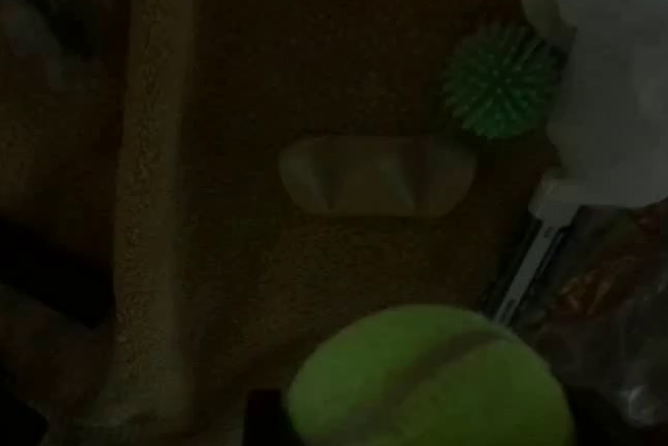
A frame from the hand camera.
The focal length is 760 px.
Set the gripper width for the spiky green ball at column 503, row 81: how wide is it?
40 mm
From the camera, how far is the spiky green ball at column 503, row 81?
254 mm
